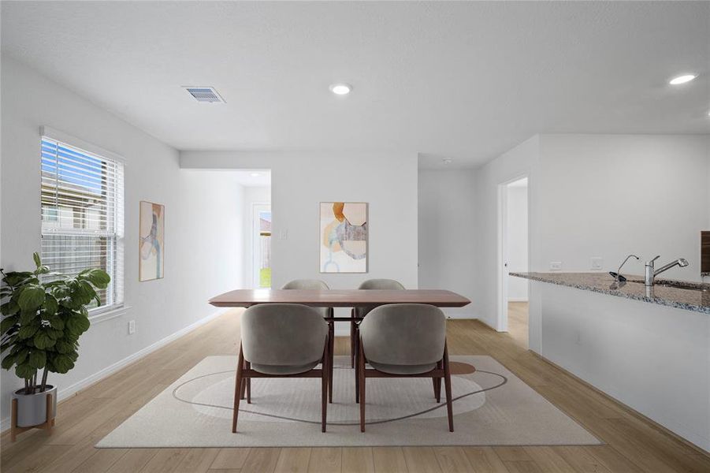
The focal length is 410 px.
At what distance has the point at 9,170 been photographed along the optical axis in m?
2.68

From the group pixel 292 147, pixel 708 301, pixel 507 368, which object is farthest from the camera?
pixel 292 147

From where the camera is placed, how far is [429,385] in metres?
3.46

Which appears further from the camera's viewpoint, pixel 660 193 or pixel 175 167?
pixel 175 167

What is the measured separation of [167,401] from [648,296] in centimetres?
333

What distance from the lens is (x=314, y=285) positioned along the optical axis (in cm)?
406

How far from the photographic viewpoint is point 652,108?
362 cm

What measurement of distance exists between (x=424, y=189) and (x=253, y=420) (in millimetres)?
4814

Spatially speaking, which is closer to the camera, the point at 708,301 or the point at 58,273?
the point at 708,301

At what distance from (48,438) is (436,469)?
2365mm

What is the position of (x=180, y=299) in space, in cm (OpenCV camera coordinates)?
(-232, 83, 540)

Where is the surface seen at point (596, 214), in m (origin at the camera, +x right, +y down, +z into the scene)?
(2.64, -0.24, 4.45)

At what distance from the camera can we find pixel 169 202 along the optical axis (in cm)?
510

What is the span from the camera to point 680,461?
2.28 m

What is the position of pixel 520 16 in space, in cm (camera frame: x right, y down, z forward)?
(88, -117, 218)

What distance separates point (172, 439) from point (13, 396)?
1100mm

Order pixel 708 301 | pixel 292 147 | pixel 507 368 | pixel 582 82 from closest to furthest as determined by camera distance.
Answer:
pixel 708 301 < pixel 582 82 < pixel 507 368 < pixel 292 147

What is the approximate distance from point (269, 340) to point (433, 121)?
8.84 ft

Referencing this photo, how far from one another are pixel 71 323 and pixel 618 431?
3590mm

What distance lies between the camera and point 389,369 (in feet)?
8.57

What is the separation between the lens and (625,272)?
14.7 feet

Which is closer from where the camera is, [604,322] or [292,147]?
[604,322]

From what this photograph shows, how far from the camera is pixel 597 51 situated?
257cm
